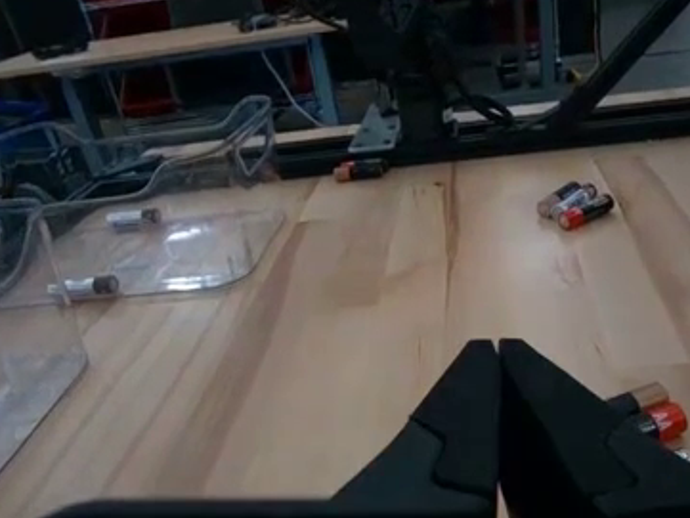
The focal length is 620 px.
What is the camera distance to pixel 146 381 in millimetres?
392

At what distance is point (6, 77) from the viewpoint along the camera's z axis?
9.846 ft

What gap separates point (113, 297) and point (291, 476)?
0.869 feet

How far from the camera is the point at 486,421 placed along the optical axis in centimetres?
7.2

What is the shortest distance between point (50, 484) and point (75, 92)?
3192 mm

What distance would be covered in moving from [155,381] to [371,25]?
0.36 meters

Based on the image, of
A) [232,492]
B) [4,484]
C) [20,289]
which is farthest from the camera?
[20,289]

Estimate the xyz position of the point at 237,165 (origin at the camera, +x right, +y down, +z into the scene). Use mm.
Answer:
(-77, -69, 475)

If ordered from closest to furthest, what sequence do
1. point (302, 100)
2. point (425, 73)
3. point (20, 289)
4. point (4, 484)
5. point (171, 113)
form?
point (4, 484)
point (20, 289)
point (425, 73)
point (302, 100)
point (171, 113)

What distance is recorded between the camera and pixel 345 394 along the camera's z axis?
1.117 feet

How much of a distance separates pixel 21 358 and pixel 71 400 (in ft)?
0.12

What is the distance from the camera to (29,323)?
0.39 metres

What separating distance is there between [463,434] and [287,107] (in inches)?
131.07

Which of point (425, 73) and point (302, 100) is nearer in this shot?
point (425, 73)

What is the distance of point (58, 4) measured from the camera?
3.75 m

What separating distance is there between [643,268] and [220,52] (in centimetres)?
257.8

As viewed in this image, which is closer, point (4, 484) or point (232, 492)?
point (232, 492)

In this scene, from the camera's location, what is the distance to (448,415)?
0.243 ft

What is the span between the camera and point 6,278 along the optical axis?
361 mm

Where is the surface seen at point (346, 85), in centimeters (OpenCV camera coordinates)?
(2.1, -97.3, 350.2)

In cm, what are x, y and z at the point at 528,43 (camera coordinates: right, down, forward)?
(88.1, -103.8, 287.8)

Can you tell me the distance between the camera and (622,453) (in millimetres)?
62

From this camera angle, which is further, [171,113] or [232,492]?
[171,113]
